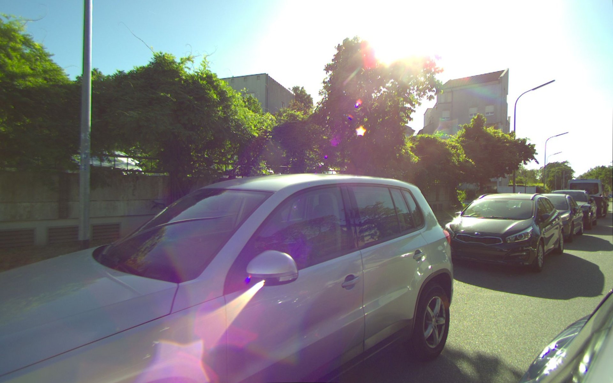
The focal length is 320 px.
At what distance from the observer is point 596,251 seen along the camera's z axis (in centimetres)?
792

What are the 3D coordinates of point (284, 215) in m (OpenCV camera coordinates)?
(-0.17, 0.25, 3.02)

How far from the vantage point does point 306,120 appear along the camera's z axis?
1193cm

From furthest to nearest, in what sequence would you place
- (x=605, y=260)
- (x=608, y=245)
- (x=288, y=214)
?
(x=608, y=245) > (x=605, y=260) > (x=288, y=214)

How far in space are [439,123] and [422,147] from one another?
115 ft

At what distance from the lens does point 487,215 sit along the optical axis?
22.3 ft

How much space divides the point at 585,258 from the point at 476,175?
15095 millimetres

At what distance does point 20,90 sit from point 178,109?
2.86 metres

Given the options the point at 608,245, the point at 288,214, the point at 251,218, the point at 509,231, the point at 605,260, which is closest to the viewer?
the point at 288,214

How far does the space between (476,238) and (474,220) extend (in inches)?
19.6

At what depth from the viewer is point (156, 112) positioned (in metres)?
7.04

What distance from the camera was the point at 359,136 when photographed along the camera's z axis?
44.8 ft

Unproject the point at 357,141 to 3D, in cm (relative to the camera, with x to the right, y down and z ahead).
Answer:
(234, -189, 1351)

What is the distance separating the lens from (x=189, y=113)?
7.65 m

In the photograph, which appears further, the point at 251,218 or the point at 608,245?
the point at 608,245

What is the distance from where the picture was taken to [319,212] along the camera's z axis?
3.87 meters

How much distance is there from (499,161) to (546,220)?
52.0 ft

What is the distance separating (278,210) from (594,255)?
8334 millimetres

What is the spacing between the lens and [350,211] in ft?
13.8

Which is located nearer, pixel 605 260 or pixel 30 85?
pixel 30 85

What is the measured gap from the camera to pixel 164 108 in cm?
723

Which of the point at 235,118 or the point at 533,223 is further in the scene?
the point at 235,118

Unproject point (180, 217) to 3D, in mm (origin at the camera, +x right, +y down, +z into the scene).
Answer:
(-1008, 236, 2618)
